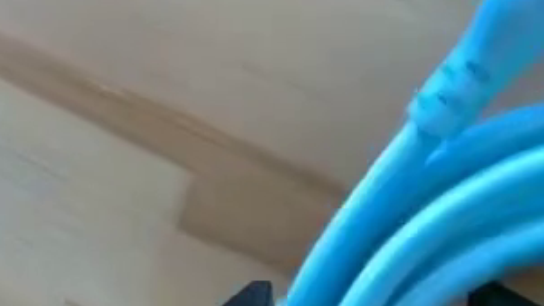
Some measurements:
- From this vantage point, how far off is point x=4, y=86, in centimetres? Return JSON.
- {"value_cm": 14.6}
- From this vantage point, how far off is point x=503, y=95, in centimetres? Return JSON.
- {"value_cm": 10.2}
- From this vantage point, how far off is point x=311, y=277, in centimetres? Return JSON.
- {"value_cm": 10.4}
- From this vantage point, how far off is point x=40, y=218, in centimetres? Return JSON.
- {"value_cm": 14.7}
- From this vantage point, how far off is point x=134, y=96, in centimetres? Return JSON.
- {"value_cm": 13.2}
